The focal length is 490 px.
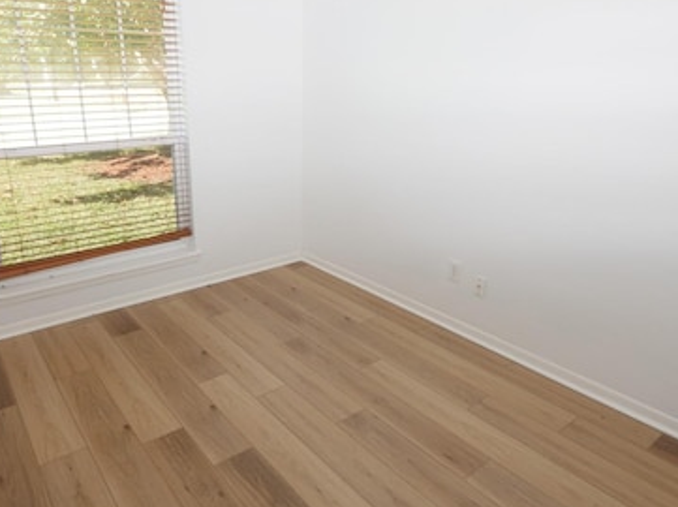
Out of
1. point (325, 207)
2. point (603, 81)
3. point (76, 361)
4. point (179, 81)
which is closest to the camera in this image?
point (603, 81)

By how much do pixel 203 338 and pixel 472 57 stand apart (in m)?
1.98

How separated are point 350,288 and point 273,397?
1.25 metres

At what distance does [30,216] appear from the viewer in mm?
2500

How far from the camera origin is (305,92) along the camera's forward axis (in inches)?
132

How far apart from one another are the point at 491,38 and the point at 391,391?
1.69 meters

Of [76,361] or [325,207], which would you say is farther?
[325,207]

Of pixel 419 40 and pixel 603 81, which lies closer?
pixel 603 81

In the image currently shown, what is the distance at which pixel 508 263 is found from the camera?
8.17 feet

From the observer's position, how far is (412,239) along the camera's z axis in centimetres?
292

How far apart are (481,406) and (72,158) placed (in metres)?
2.39

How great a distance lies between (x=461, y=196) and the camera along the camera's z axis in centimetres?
260

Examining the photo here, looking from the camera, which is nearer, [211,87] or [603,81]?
[603,81]

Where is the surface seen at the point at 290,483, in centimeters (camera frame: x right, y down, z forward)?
(-18, 80, 176)

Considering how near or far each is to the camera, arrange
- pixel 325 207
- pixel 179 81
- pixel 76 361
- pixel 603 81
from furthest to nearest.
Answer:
1. pixel 325 207
2. pixel 179 81
3. pixel 76 361
4. pixel 603 81

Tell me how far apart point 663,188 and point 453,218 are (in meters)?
0.96

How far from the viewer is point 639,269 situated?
81.5 inches

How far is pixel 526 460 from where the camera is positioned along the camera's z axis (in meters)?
1.93

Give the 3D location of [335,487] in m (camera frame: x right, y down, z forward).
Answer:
(-0.02, 0.81, 1.76)

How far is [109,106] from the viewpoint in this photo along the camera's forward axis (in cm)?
257

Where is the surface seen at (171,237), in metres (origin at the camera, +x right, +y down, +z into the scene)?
(-1.09, -0.11, 3.08)

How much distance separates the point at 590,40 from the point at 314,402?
1871mm

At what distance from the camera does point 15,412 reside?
1.99m
